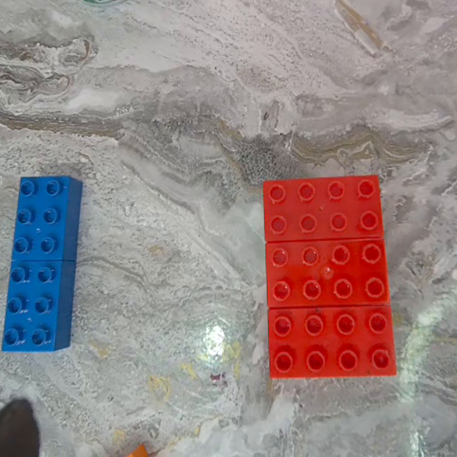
Before I go further, how long is the red block at (320, 341), in centimetres? Leave out the unit.
=> 6.3
What's the z-distance of the red block at (320, 341) from the camera, in centimetres? Leave out the unit.
=> 23.9
